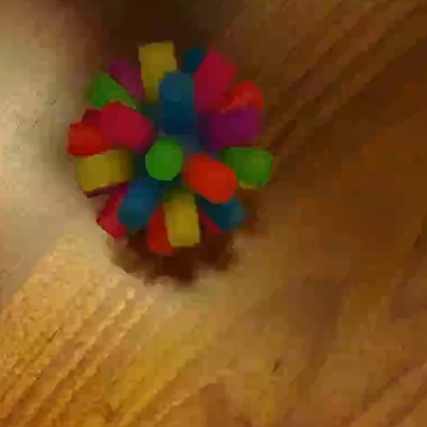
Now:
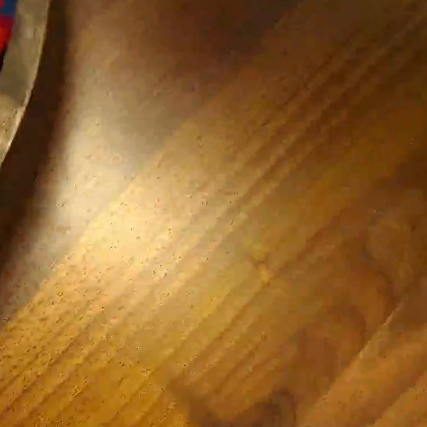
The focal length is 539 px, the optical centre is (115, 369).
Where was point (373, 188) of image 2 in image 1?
[232, 326]
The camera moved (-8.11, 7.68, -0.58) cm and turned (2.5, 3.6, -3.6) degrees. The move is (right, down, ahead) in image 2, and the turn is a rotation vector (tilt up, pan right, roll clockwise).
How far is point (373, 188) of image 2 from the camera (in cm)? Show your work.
Match in image 1: (232, 326)
Lens distortion: too large to triangulate
Depth ≈ 23.6 cm
